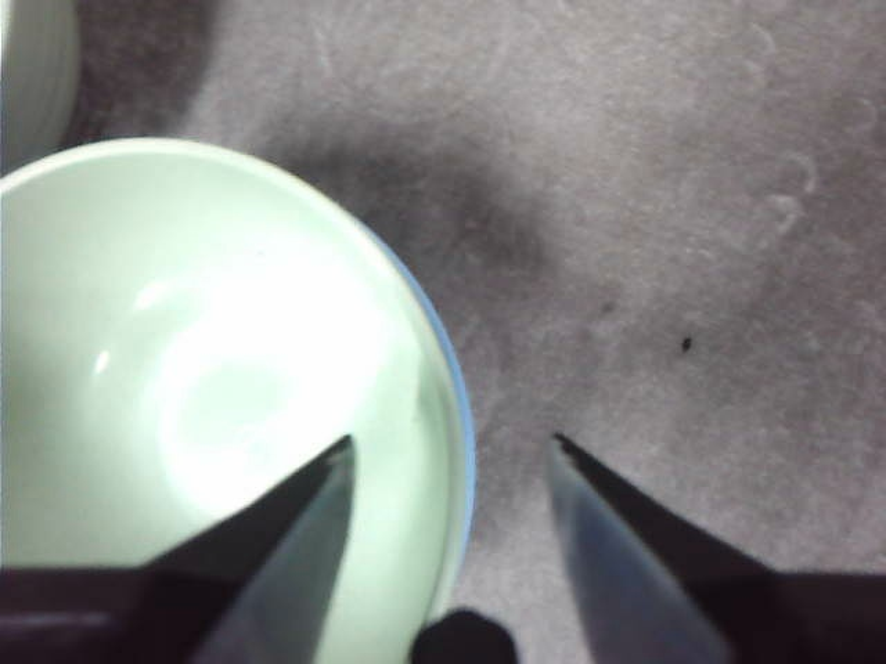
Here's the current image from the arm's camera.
Moving straight along its axis, the tool tip reaches the level of the green bowl located at (208,401) after 5 cm.
The camera sees the blue bowl located at (465,439) at a depth of 14 cm.
Relative to the gripper, the green bowl located at (208,401) is on the left.
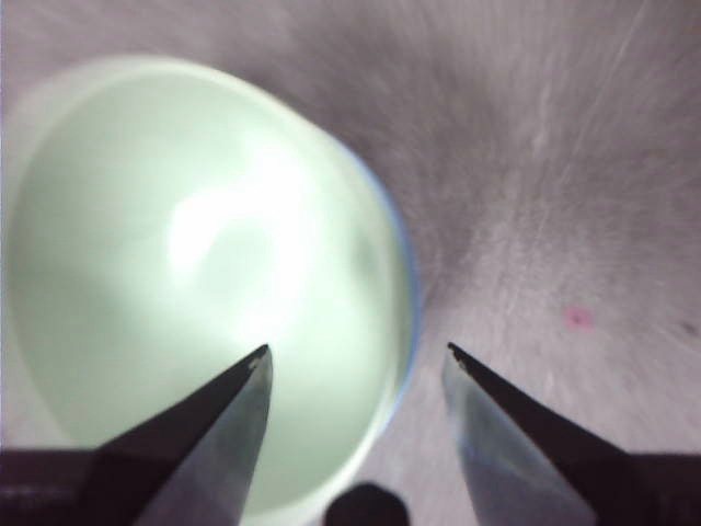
Moving straight along its axis, the tool tip reaches the level of the top green bowl located at (186,273) after 8 cm.
Relative to the gripper, the top green bowl located at (186,273) is on the left.
